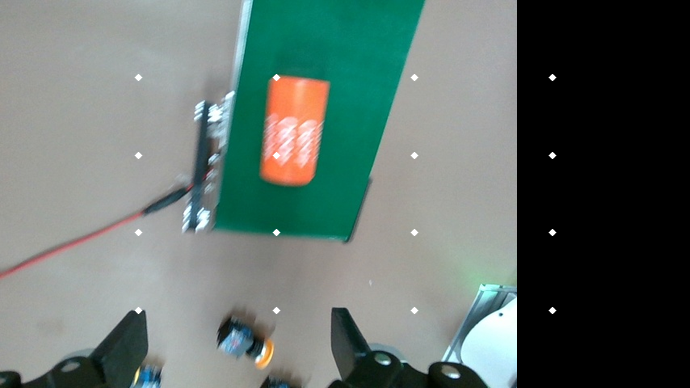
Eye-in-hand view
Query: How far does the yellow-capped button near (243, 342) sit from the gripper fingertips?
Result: 11.4 inches
